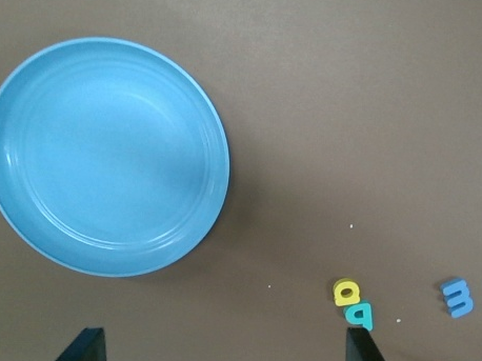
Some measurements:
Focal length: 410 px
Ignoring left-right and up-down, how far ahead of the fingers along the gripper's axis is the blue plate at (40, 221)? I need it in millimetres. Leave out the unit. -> 187
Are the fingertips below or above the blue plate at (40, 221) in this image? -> Below
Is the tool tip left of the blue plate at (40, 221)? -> Nope
